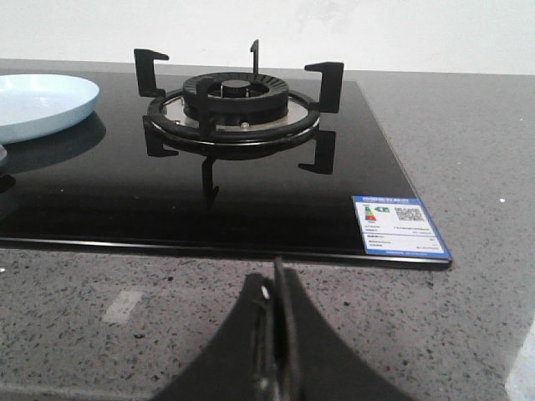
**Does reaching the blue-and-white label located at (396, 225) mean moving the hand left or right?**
right

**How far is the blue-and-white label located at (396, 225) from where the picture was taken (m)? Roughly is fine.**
0.26

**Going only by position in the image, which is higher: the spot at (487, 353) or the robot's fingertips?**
the robot's fingertips

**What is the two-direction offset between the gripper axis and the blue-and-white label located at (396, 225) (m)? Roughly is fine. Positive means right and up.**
(0.08, -0.04)

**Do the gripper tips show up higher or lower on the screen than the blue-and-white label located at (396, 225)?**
lower

